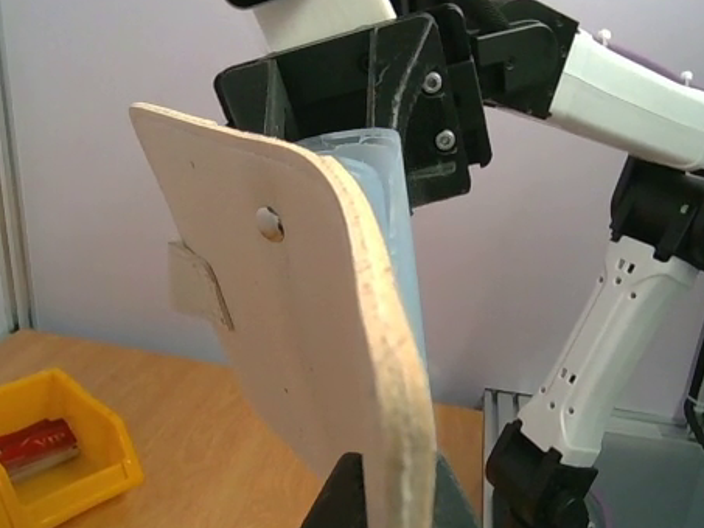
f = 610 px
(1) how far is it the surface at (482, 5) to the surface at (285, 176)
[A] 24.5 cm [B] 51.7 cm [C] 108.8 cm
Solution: A
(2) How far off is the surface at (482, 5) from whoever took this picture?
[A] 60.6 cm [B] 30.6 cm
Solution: B
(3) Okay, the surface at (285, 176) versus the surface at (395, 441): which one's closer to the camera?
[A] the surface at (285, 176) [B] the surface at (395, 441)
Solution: B
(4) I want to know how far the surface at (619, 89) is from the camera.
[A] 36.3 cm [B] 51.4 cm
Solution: A
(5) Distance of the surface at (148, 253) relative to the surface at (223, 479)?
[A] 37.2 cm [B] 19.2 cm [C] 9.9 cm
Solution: A
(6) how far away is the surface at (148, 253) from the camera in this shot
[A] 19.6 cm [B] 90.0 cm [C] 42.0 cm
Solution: B
